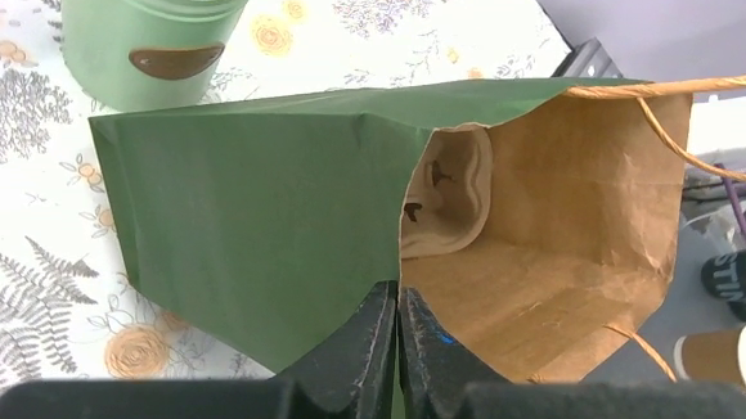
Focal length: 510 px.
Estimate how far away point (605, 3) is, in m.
0.681
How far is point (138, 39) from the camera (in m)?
0.288
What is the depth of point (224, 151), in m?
0.197
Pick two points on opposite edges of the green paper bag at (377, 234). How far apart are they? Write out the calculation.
Actual span ≈ 33.0 cm
Endpoints: (119, 242), (677, 226)
Span in the image = sqrt((677 - 119)^2 + (242 - 226)^2) = 558 px
